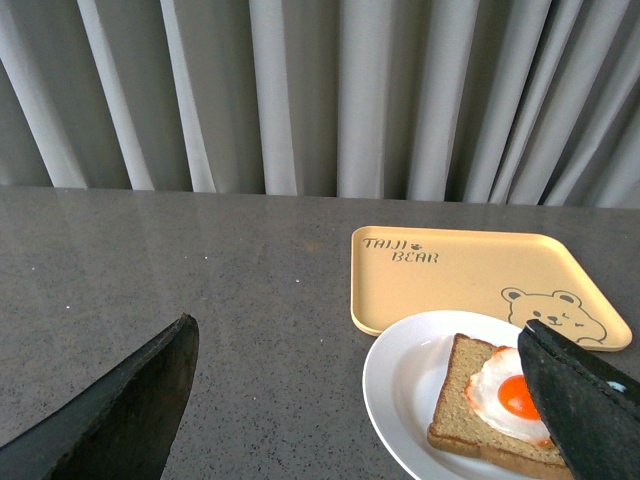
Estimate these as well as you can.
As for point column 157, row 301 and the plate at column 401, row 390, the farther away is point column 157, row 301.
As for point column 353, row 153 and point column 59, row 351, the farther away is point column 353, row 153.
As for point column 214, row 224 and point column 514, row 281, the farther away is point column 214, row 224.
As for point column 565, row 432 and point column 427, row 461, the farther away is point column 427, row 461.
